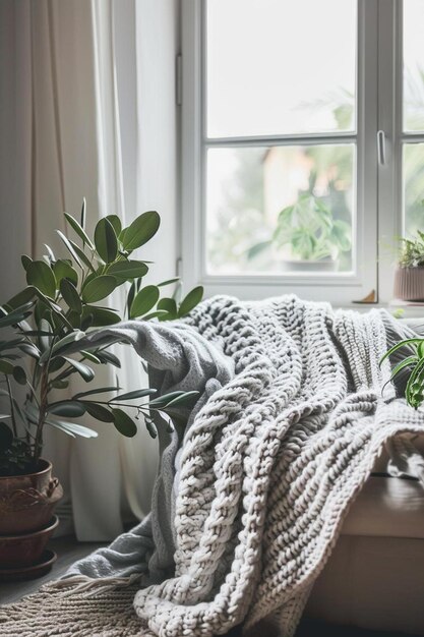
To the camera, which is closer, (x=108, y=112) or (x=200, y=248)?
(x=108, y=112)

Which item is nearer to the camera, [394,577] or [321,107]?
[394,577]

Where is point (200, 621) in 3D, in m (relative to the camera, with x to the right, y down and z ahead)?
(-0.02, 0.58, 1.58)

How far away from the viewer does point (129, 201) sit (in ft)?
8.56

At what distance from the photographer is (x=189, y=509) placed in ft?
5.63

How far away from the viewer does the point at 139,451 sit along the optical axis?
2.52 meters

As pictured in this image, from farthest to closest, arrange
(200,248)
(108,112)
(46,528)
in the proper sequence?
(200,248) → (108,112) → (46,528)

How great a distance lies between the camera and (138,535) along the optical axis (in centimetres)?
213

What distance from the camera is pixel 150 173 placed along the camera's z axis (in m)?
2.65

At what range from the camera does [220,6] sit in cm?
287

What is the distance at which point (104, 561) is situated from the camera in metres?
2.04

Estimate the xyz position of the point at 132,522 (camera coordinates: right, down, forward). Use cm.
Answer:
(-24, 62, 250)

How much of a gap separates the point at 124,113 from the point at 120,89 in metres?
0.08

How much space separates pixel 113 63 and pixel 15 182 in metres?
0.47

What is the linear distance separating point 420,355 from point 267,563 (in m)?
0.59

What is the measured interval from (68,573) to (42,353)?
54 centimetres

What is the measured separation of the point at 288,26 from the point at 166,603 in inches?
78.2

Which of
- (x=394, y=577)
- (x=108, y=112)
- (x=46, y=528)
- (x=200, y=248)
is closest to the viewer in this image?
(x=394, y=577)

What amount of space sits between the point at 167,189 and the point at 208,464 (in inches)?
49.8

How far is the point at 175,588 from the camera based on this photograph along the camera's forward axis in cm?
169

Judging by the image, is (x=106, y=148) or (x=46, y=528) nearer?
(x=46, y=528)

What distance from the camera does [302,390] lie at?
6.66ft

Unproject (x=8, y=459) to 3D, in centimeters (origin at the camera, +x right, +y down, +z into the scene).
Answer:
(-52, 36, 208)
